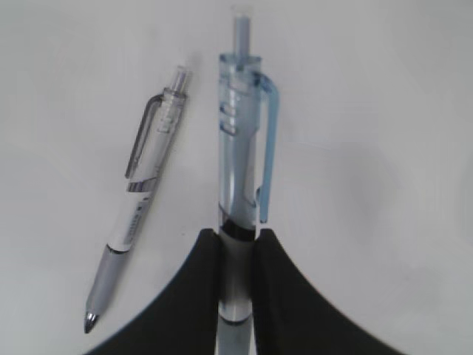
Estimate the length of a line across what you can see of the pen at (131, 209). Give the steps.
Real span ≈ 14.4 cm
Endpoints: (94, 325), (178, 66)
Apparent span = √((178 - 94)² + (325 - 66)²) = 272 px
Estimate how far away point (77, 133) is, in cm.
17.4
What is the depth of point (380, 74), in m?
0.167
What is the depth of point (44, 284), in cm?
19.7
